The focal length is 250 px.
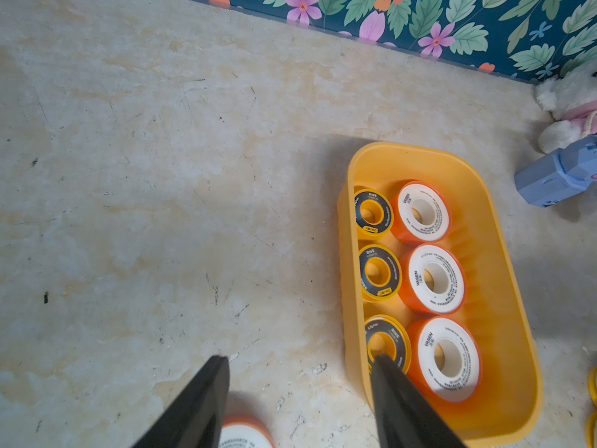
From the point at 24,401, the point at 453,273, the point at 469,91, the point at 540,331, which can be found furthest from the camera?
the point at 469,91

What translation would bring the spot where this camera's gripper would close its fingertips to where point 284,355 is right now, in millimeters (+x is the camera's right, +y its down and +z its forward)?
(-16, 64, 138)

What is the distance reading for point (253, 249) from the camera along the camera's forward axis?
10.31 inches

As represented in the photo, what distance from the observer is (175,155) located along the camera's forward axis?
0.281 m

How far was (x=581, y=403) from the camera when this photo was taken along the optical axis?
0.274 metres

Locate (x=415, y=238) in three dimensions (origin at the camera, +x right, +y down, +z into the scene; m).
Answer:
(0.127, 0.014, 0.268)

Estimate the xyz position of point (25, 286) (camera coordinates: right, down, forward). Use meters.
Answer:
(-0.228, 0.049, 0.215)

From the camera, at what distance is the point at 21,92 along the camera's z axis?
274 millimetres

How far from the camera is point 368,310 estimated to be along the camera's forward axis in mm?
257

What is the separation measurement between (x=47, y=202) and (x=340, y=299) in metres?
0.295

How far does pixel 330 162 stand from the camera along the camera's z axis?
318 mm

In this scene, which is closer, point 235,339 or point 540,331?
point 235,339

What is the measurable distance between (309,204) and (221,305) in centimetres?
13.7

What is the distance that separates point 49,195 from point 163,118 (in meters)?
0.131

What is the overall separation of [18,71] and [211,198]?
0.817 ft

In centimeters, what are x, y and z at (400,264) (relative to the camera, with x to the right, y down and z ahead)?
(11.1, 4.1, 26.8)

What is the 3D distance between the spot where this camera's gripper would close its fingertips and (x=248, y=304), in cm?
15.8

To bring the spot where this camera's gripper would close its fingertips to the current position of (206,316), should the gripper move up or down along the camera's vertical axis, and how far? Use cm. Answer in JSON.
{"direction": "down", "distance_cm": 2.9}

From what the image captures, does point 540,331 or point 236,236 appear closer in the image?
point 236,236

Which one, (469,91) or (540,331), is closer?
(540,331)

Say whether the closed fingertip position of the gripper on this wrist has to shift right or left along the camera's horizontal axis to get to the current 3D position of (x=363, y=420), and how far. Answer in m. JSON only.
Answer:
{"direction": "right", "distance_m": 0.058}

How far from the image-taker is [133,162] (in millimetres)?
270

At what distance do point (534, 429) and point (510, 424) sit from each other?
113mm

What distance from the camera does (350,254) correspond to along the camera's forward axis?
0.217m

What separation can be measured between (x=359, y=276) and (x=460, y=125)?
341mm

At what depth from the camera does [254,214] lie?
0.275 metres

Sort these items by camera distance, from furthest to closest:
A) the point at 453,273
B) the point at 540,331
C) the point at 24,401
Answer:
the point at 540,331 → the point at 453,273 → the point at 24,401
